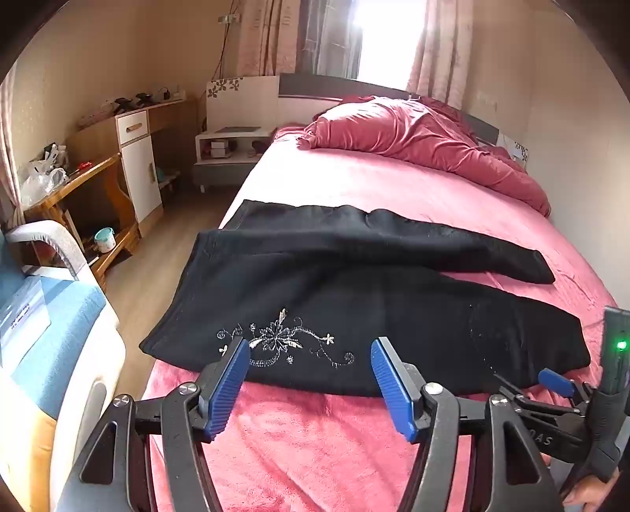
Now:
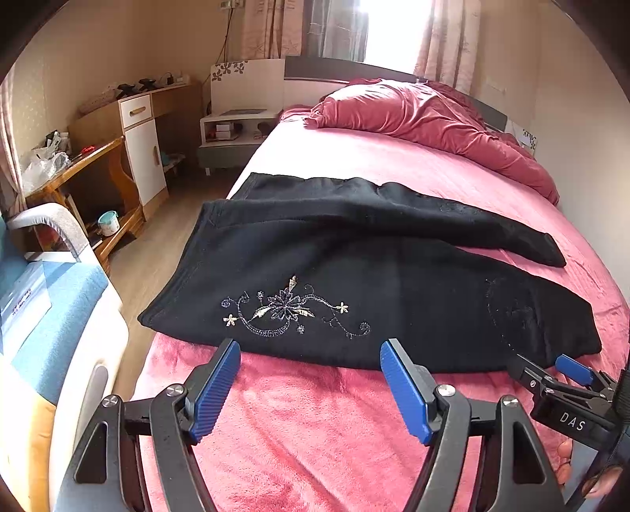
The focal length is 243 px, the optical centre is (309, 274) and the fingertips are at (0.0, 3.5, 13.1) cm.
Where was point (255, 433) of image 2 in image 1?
[250, 452]
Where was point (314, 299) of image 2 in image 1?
[302, 331]
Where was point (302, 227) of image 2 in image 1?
[293, 259]
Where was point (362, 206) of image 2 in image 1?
[350, 239]
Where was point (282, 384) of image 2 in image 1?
[274, 409]
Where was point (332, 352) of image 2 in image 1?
[319, 380]
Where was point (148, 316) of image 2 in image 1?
[149, 344]
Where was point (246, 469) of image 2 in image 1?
[242, 484]
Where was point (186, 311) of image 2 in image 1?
[184, 341]
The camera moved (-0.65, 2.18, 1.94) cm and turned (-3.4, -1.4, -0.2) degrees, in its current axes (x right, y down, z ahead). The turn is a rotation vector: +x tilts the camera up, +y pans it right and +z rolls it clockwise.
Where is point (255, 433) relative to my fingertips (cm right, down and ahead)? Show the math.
Match in image 1: (250, 452)
Lens distortion: too large to triangulate
Depth by eye ~ 17.0 cm
Right of the camera ~ -4.6 cm
Down from the camera ~ 13.4 cm
From the fingertips = (right, down, depth) - fingertips = (-4.6, 13.4, 17.0) - (0.0, 3.5, 13.1) = (-4.6, 9.9, 3.9) cm
Would the fingertips close on that exact spot? no
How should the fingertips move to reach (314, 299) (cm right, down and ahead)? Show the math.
Match in image 1: (302, 331)
Lens distortion: small
Corrected for the turn = (302, 331) rotated by (3.4, 1.4, 0.2) degrees = (308, 316)
Parallax in y = 316 - 299 = 17 px
Pixels from centre = 316 - 274 = 42 px
Depth = (focal length * move down - pixels from centre * move ahead) / parallax = (243 * 2.18 - 42 * 1.94) / 17 = (529.74 - 81.48) / 17 = 448.26 / 17 = 26.4 cm
Right of the camera = (x - centre x) * depth / focal length = (314 - 309) * 26.4 / 243 = 0.5 cm
Down from the camera = (y - centre y) * depth / focal length = (299 - 274) * 26.4 / 243 = 2.7 cm
From the fingertips = (right, down, depth) - fingertips = (0.5, 2.7, 26.4) - (0.0, 3.5, 13.1) = (0.5, -0.8, 13.3) cm
Would the fingertips close on that exact spot? no
